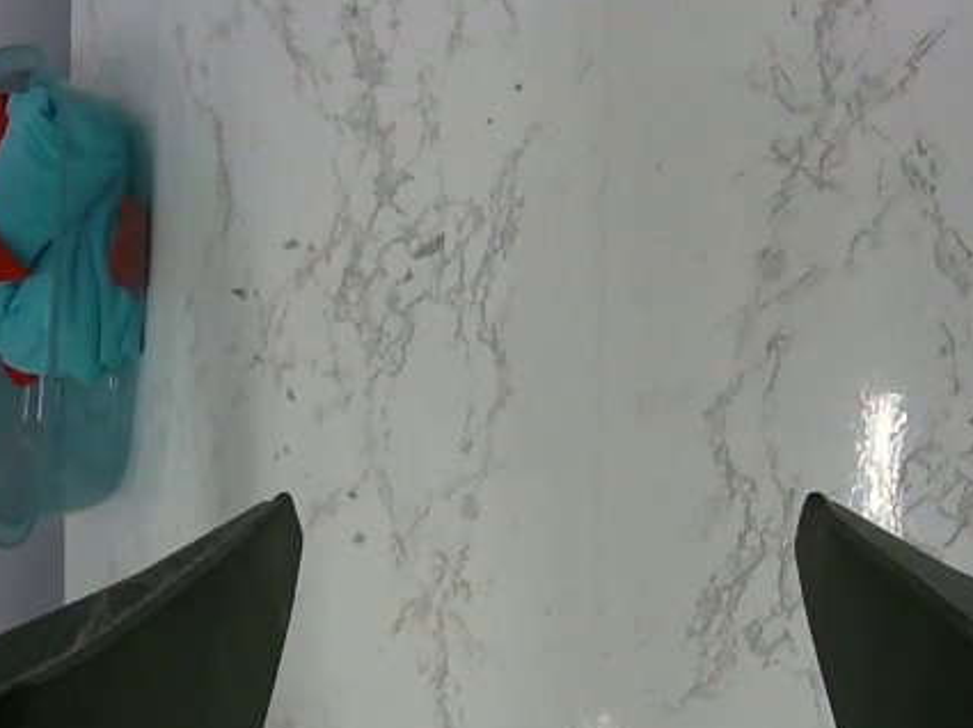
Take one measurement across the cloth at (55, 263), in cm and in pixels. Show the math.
True size ≈ 21.0 cm
Endpoints: (39, 374), (80, 96)
Size in pixels = √((80 - 39)² + (374 - 96)²) = 281 px
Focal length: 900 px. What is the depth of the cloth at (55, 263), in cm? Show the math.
Distance from the camera = focal length × true size / size in pixels = 900 × 21.0 / 281 = 67.3 cm
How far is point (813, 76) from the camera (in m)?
0.326
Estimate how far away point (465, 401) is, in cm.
44.7
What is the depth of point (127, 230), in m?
0.657
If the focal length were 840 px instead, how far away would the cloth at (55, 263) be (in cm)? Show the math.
Distance from the camera = focal length × true size / size in pixels = 840 × 21.0 / 281 = 62.8 cm
